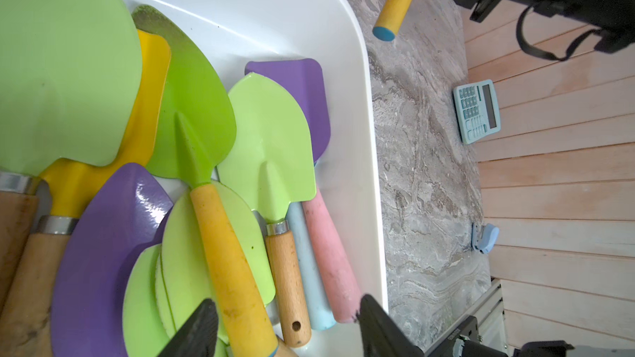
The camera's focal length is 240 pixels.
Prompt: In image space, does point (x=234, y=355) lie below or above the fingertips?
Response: below

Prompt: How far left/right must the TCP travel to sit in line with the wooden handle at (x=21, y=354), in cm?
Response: 10.7 centimetres left

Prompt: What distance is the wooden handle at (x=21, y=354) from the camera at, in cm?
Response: 9.5 centimetres

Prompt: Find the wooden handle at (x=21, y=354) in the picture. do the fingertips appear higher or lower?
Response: higher

